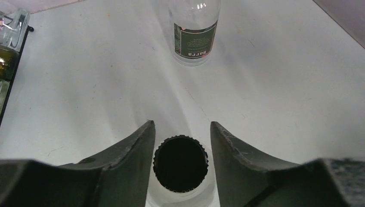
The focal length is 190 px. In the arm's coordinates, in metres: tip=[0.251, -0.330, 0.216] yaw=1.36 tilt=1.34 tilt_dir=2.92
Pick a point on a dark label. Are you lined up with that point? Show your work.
Dark label: at (194, 32)
Spot straight below the gripper: (179, 163)
Error right in the image ≈ 0.025 m
Error up in the image ≈ 0.206 m
Image right, in the arm's axes = (cos(yaw), sin(yaw)) = (cos(1.36), sin(1.36)) = (0.209, 0.978)
Image up, in the arm's axes = (-sin(yaw), cos(yaw)) = (-0.978, 0.209)
Move = error right × image right + error up × image up = 0.025 × (0.209, 0.978) + 0.206 × (-0.978, 0.209) = (-0.196, 0.068) m
New position = tip + move = (0.251, -0.330) + (-0.196, 0.068) = (0.055, -0.262) m
Distance to move = √((-0.196)² + 0.068²) = 0.207 m
Lined up (within 0.02 m)? 0.207 ≥ 0.02, so no
